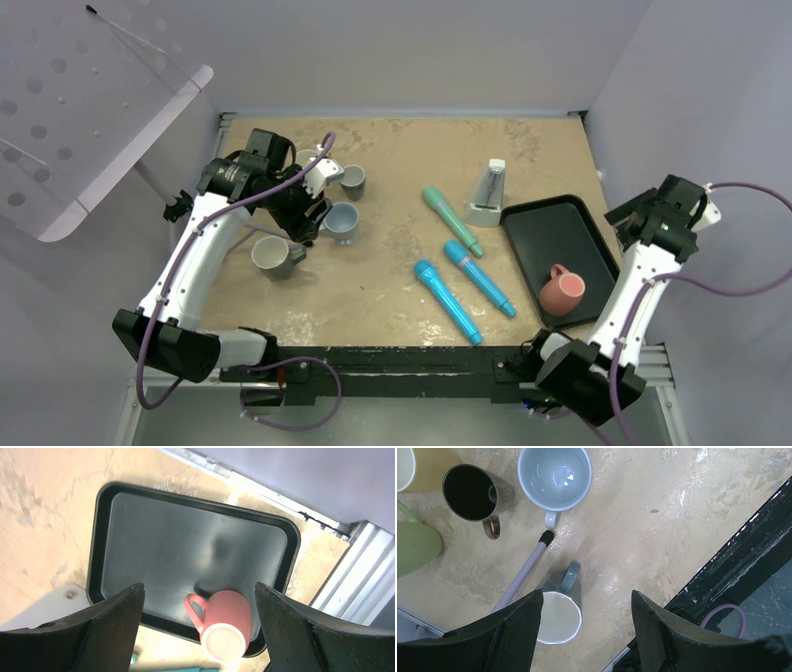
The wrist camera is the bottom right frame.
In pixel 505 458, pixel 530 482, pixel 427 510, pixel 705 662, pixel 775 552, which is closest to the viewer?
pixel 705 662

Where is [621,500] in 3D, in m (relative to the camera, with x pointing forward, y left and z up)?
(0.333, -0.039, 0.102)

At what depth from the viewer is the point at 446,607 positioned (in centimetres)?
39.0

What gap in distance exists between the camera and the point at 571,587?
0.891 ft

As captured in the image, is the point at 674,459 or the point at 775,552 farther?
the point at 775,552

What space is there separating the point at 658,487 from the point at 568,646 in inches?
13.95

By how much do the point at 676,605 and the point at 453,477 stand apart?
0.411 m

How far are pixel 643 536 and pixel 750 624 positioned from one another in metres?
0.294

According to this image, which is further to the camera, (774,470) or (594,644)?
(594,644)

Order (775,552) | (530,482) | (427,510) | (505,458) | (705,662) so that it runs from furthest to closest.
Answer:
(775,552)
(427,510)
(505,458)
(530,482)
(705,662)

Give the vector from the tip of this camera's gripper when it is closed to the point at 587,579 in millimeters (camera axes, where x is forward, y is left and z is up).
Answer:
(228, 12, -9)

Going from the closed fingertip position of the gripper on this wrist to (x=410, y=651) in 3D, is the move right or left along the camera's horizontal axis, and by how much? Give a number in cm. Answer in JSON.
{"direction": "left", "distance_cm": 3.2}

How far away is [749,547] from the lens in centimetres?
35.6

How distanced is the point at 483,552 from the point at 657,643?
35.9 cm

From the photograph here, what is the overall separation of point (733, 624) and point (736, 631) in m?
0.022

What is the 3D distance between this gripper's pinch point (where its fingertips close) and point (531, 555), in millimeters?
193

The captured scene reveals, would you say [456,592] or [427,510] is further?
[456,592]

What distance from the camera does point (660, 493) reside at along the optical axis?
0.330m

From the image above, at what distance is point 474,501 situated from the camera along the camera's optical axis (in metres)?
0.287

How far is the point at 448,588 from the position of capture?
1.239 feet

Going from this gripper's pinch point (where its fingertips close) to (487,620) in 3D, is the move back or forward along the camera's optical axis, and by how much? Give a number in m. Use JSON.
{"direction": "back", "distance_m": 0.060}

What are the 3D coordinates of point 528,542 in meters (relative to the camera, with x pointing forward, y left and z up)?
(0.353, 0.123, 0.033)

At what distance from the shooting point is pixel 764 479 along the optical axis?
325mm

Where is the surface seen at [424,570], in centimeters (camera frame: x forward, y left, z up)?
(36.6, 32.1, -1.7)

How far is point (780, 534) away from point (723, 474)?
0.153 metres

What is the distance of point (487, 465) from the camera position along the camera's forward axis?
0.313 meters

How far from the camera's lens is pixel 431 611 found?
0.393 metres
